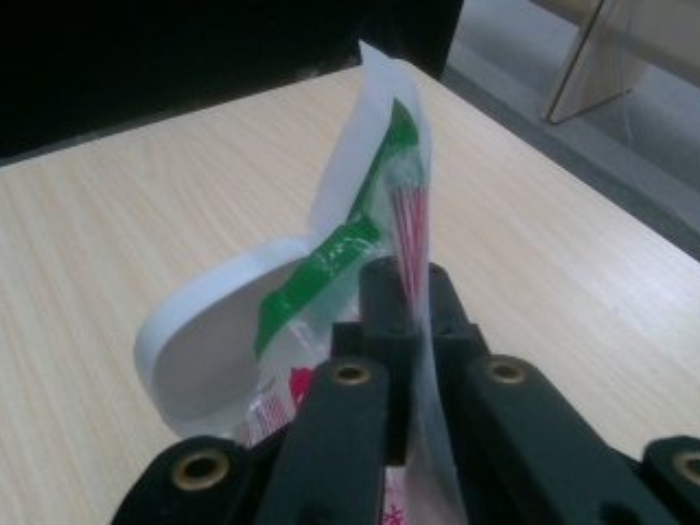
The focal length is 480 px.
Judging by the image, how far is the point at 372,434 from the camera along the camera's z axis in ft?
0.19

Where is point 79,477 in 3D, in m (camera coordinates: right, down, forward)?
(-0.150, 0.120, 0.262)

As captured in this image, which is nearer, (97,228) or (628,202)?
(97,228)

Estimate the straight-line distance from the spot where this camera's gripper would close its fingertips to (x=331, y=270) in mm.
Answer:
26

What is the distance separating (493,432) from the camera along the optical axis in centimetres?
6.1

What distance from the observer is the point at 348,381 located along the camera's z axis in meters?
0.07

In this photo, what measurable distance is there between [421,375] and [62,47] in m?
0.69

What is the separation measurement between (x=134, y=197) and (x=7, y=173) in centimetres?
11.2

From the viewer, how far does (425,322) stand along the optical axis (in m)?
0.08

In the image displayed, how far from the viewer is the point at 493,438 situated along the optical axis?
6.1 cm

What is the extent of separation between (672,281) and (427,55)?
1.15 meters

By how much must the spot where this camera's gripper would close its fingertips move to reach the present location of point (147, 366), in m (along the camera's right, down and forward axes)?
(-0.066, 0.020, 0.020)

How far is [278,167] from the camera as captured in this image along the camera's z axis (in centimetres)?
44.4

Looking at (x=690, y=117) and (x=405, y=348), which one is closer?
(x=405, y=348)

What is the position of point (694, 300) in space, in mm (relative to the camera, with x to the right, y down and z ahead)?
(287, 32, 391)

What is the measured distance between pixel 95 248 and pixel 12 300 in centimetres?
6.5

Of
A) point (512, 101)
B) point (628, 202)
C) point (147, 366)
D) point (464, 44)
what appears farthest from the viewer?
point (464, 44)

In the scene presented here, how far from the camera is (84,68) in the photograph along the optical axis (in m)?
0.62

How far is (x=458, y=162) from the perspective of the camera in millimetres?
477

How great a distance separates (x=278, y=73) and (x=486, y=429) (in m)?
0.90

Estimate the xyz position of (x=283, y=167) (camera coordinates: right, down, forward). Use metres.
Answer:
(-0.062, -0.089, 0.445)

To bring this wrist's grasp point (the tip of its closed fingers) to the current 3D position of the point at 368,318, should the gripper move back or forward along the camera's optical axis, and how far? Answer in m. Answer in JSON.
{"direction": "back", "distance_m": 0.026}

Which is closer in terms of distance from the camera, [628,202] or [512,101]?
[628,202]

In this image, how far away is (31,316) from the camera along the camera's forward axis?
0.32m

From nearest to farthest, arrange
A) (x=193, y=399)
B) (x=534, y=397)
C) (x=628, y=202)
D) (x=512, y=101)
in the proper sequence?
(x=534, y=397) → (x=193, y=399) → (x=628, y=202) → (x=512, y=101)

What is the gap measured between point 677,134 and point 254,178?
6.593 ft

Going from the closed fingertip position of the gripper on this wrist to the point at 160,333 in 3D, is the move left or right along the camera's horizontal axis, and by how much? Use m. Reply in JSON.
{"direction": "left", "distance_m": 0.061}
